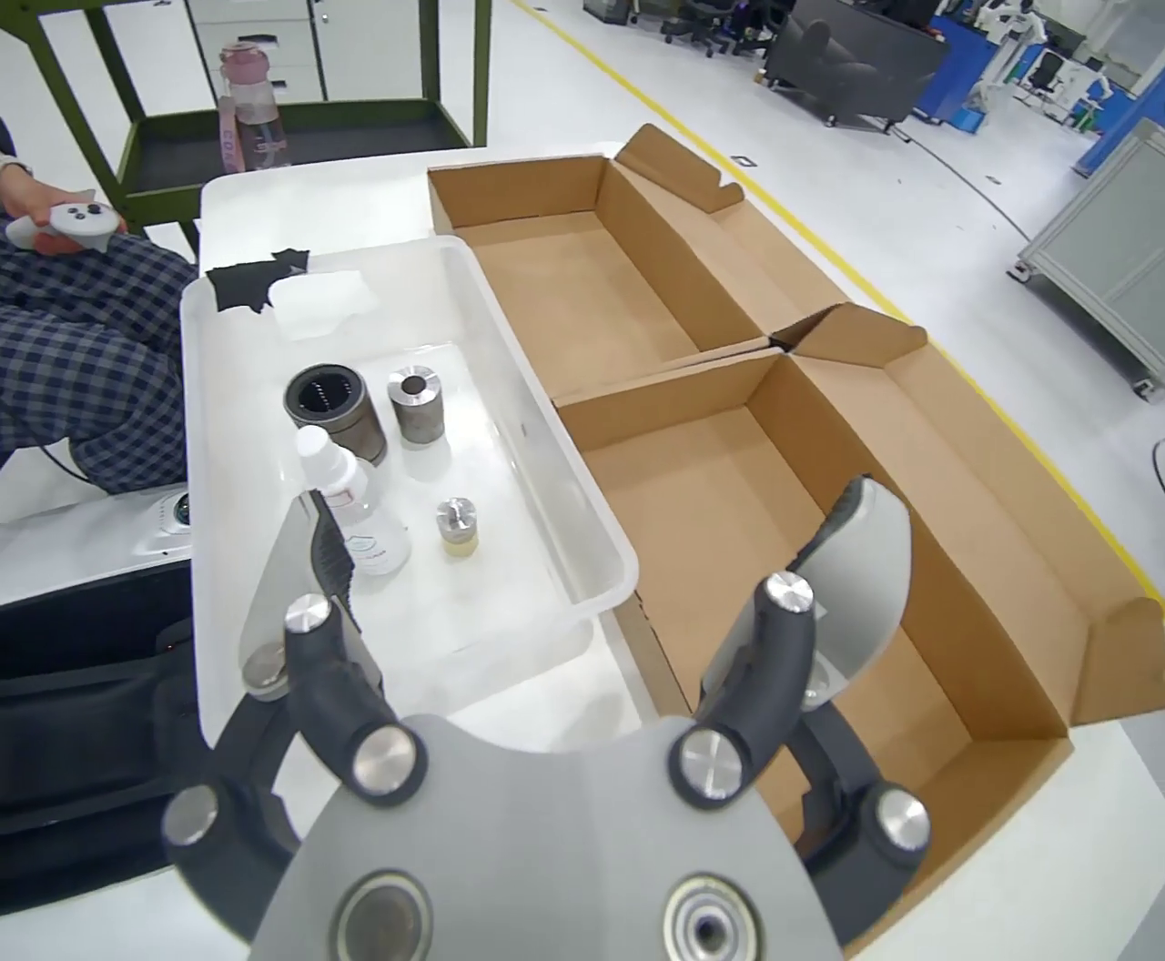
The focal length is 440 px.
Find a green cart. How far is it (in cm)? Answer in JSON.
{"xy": [352, 115], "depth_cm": 96.5}
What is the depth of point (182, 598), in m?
0.530
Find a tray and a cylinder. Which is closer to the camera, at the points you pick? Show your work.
Tray: at (536, 401), depth ≈ 26.5 cm
Cylinder: at (418, 406), depth ≈ 31.2 cm
Comparison: 26.5 < 31.2
Answer: tray
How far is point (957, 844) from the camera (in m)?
0.199
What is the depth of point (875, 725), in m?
0.280
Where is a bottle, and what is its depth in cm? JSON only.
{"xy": [349, 509], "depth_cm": 22.3}
